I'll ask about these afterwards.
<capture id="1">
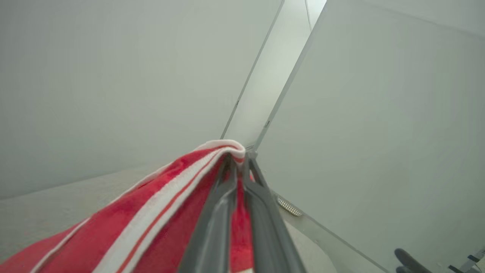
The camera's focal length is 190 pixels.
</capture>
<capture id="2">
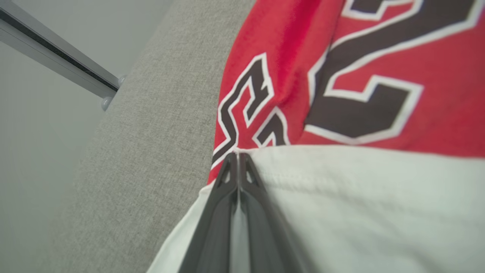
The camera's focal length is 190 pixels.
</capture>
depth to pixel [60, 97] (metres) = 0.37
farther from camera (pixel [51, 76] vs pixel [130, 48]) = pixel [130, 48]
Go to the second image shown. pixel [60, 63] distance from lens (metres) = 0.35
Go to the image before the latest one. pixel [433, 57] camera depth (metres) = 0.58
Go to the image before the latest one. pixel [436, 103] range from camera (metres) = 0.59
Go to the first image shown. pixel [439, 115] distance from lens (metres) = 0.58
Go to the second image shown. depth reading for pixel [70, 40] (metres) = 0.35
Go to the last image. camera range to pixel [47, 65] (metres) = 0.34
